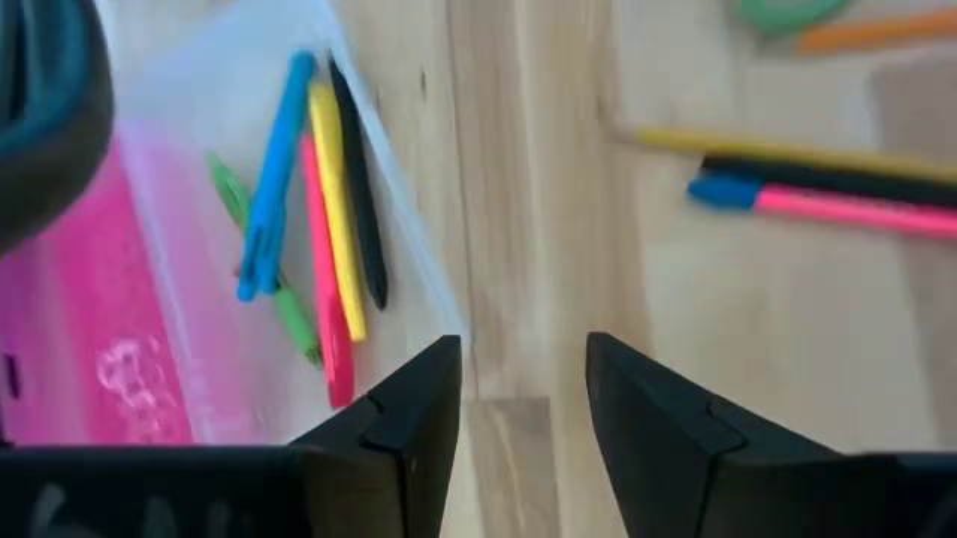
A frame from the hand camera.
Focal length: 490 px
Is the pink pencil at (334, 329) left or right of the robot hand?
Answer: left
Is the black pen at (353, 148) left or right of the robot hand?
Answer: left
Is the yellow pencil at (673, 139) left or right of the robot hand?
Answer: right
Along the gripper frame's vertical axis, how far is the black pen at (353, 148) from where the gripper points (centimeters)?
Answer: up 3.2cm
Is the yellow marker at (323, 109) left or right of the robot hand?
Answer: left
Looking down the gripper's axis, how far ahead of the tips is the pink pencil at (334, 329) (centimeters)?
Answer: 10.6cm
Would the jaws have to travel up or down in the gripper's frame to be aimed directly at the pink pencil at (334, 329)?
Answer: down
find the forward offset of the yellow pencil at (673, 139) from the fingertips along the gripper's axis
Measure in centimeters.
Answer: 10.7cm
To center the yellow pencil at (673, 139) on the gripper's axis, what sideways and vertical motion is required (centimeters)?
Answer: right 6.7cm, then up 4.0cm
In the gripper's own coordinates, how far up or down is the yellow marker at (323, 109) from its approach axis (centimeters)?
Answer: up 5.0cm
